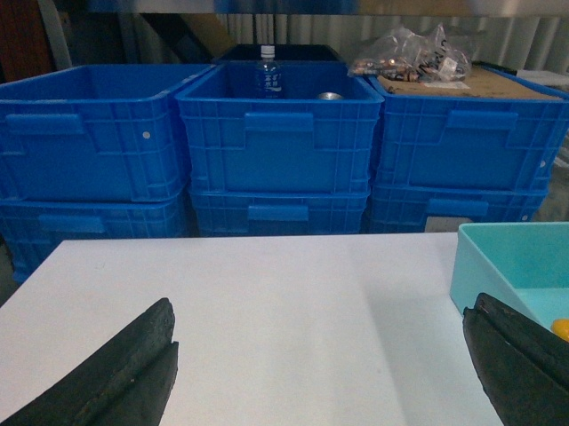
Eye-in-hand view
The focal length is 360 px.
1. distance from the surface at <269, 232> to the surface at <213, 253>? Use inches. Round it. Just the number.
5
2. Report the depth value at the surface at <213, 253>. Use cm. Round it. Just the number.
55
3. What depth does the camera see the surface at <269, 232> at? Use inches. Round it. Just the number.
26
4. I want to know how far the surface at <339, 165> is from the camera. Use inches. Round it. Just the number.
23
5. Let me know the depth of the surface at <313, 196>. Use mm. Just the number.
611
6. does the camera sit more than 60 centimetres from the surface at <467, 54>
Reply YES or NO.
YES
